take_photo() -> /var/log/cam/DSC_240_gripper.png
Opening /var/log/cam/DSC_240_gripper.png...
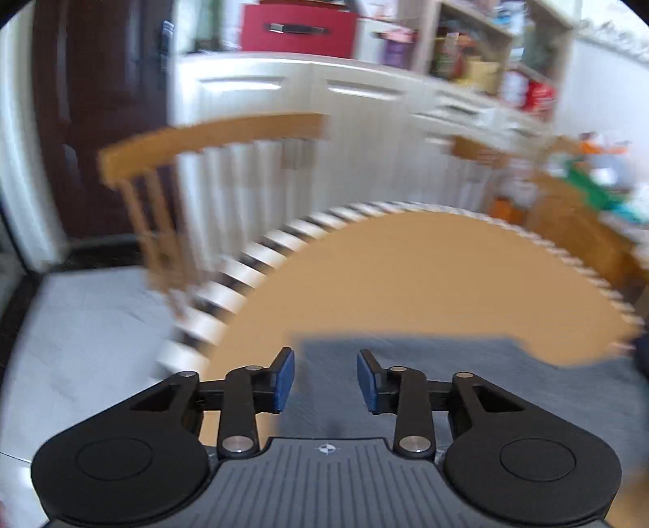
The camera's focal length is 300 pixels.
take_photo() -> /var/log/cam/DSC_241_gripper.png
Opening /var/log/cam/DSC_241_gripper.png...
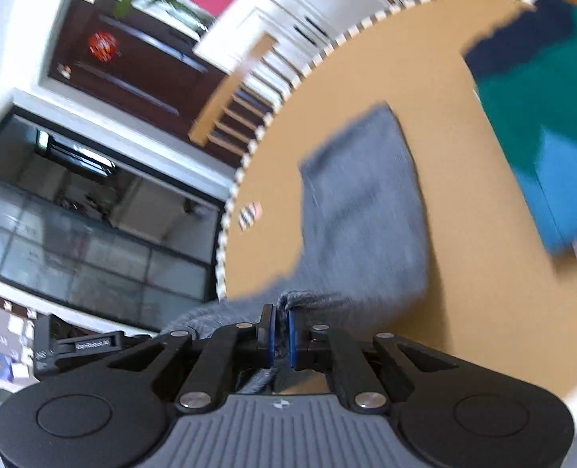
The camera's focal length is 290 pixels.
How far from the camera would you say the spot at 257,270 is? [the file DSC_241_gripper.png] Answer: 0.569 metres
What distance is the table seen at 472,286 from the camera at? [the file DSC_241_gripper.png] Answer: 0.269 metres
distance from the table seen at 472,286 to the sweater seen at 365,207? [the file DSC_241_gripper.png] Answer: 0.188 metres
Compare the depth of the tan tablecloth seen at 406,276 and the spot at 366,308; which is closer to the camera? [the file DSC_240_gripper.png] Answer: the spot at 366,308
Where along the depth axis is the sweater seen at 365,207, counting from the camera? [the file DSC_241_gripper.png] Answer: 0.405 metres
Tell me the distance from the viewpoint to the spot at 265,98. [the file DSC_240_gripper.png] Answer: 0.839 metres
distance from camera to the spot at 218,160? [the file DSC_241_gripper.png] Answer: 2.348 metres
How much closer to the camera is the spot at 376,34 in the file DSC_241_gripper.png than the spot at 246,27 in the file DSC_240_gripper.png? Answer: 0.117 metres
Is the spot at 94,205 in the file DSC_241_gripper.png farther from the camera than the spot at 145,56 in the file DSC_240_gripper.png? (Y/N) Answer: Y
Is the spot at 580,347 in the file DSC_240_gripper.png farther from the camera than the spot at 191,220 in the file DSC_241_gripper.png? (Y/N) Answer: N
